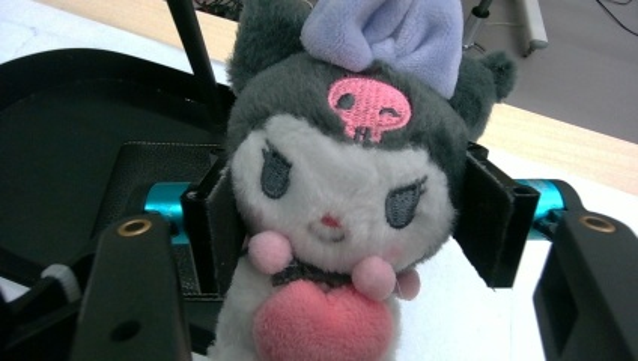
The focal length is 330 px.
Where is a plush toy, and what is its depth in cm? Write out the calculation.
Pixel: (366, 101)
Endpoints: (226, 172), (459, 189)
Span in pixels = √((459 - 226)² + (189 - 172)²) = 234 px
Actual span ≈ 6.6 cm
Distance from the camera = focal length × actual span / span in pixels = 330 × 6.6 / 234 = 9.3 cm
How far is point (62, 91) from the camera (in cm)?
23.6
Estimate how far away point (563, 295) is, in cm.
6.9
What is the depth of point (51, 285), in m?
0.064
